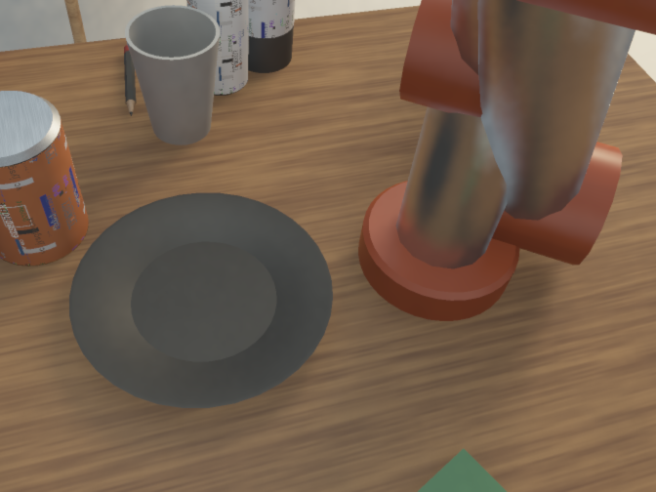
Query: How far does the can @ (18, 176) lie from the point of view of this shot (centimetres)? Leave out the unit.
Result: 42.3
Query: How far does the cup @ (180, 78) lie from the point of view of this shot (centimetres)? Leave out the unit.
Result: 52.5
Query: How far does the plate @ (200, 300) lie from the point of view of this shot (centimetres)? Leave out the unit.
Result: 48.6
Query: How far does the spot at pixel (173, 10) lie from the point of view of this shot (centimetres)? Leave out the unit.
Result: 55.3
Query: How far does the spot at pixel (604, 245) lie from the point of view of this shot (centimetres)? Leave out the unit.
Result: 56.2
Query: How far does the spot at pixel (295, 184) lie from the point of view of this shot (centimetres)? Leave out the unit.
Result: 57.3
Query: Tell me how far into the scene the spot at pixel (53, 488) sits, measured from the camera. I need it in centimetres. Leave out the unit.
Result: 39.8
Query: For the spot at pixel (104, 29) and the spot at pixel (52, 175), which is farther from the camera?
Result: spot at pixel (104, 29)
